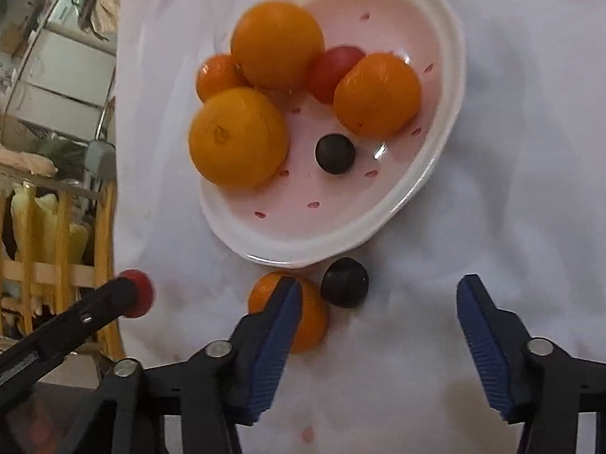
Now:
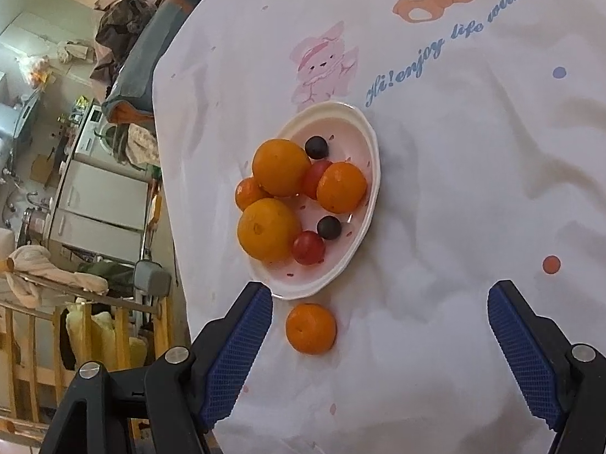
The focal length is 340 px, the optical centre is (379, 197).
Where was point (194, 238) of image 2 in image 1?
[137, 129]
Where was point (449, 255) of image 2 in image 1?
[553, 257]
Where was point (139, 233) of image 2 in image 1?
[99, 110]
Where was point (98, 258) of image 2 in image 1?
[52, 134]
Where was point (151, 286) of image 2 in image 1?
[101, 169]
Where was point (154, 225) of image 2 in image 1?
[114, 103]
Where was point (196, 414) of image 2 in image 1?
on the gripper
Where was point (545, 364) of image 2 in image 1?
on the gripper
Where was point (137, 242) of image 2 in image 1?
[95, 119]
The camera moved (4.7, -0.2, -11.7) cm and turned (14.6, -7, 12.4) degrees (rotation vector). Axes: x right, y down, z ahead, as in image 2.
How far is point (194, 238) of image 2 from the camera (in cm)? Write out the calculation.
Match in image 1: (137, 129)
Lens distortion: too large to triangulate
Depth by eye ≈ 41.6 cm
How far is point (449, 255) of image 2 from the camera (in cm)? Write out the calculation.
Match in image 1: (553, 257)
Lens distortion: too large to triangulate
Depth by eye ≈ 22.6 cm
